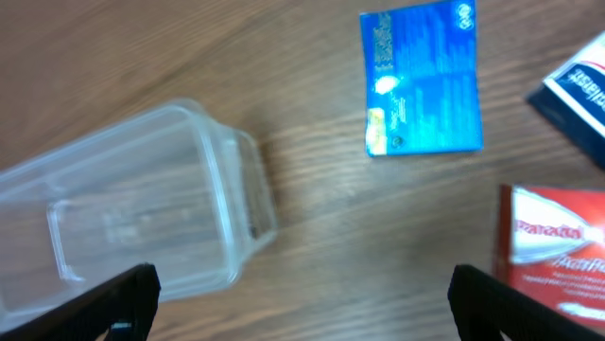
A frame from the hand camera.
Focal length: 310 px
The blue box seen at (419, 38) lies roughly 20.8 cm from the fingertips.
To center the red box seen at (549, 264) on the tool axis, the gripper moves 16.7 cm right and 7.1 cm down.
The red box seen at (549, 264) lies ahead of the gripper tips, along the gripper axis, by 8.8 cm.
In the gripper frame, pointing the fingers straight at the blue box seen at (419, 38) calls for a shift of 8.8 cm right and 6.5 cm up.
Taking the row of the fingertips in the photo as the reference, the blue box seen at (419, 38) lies above it.
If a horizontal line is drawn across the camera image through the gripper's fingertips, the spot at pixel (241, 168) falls above it.
